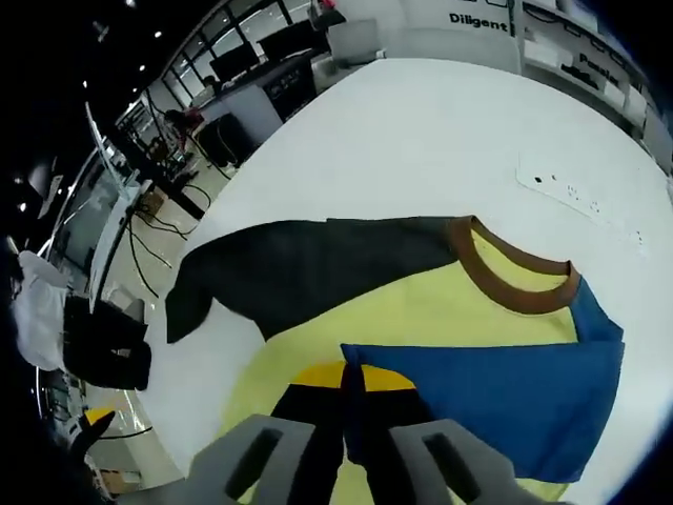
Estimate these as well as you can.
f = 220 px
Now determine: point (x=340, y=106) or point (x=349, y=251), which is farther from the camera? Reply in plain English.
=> As for point (x=340, y=106) and point (x=349, y=251), the farther away is point (x=340, y=106).
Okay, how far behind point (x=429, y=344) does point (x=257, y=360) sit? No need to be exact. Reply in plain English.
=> Relative to point (x=429, y=344), point (x=257, y=360) is further back by 4 cm.
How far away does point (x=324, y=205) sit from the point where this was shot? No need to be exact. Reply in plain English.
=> The distance from the camera to point (x=324, y=205) is 25 cm.
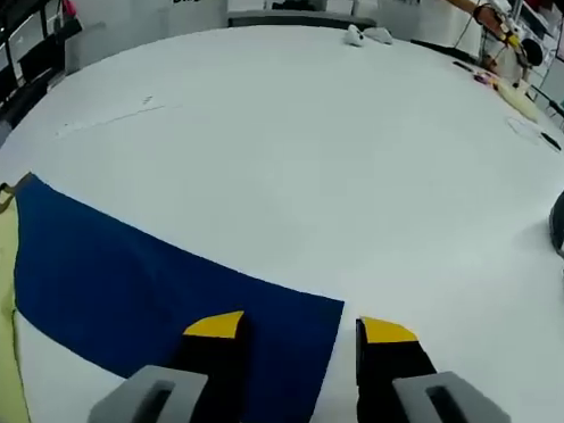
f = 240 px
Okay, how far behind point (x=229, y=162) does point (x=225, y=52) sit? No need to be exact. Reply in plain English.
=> Relative to point (x=229, y=162), point (x=225, y=52) is further back by 22 cm.
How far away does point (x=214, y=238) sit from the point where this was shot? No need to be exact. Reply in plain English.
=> The distance from the camera to point (x=214, y=238) is 17 cm.
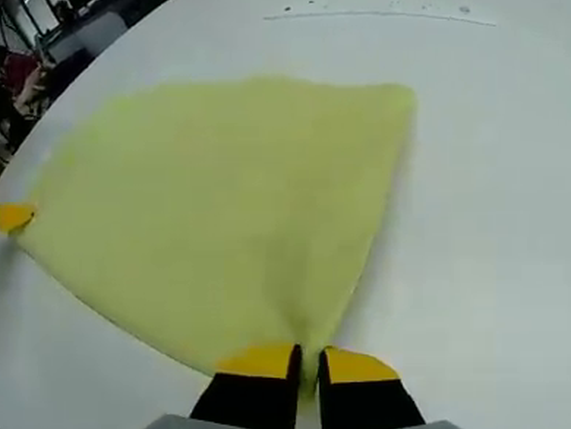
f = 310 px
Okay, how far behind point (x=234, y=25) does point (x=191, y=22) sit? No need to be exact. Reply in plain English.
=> Relative to point (x=234, y=25), point (x=191, y=22) is further back by 7 cm.
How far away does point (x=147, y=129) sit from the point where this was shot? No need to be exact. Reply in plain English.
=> The distance from the camera to point (x=147, y=129) is 25 cm.
